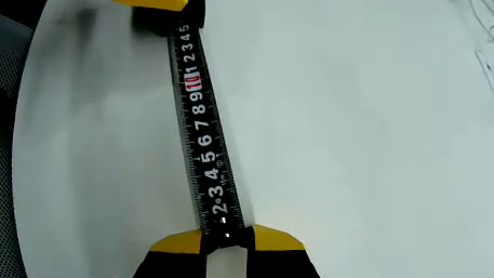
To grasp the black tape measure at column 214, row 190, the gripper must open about 0.9 in.
